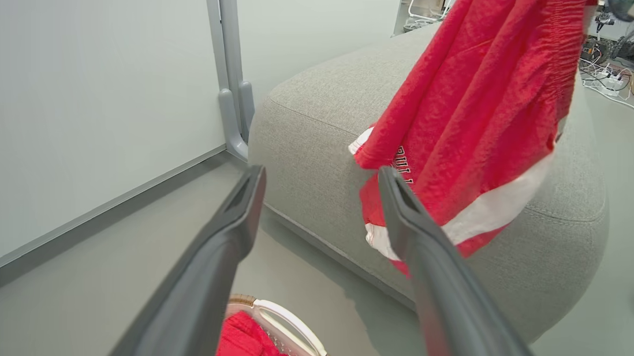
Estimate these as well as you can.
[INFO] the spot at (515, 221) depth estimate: 0.324 m
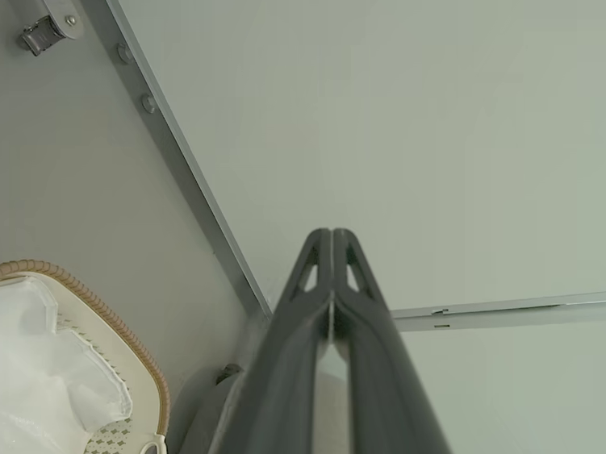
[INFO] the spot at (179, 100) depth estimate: 0.724 m
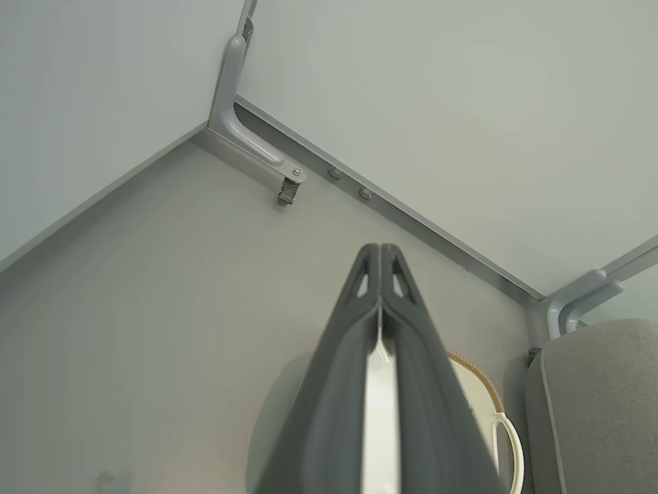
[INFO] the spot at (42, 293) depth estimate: 0.472 m
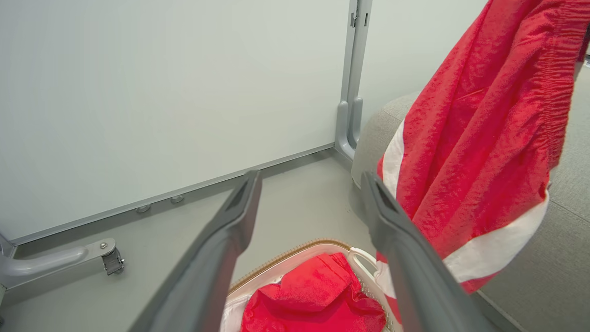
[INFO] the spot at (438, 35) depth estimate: 0.908 m
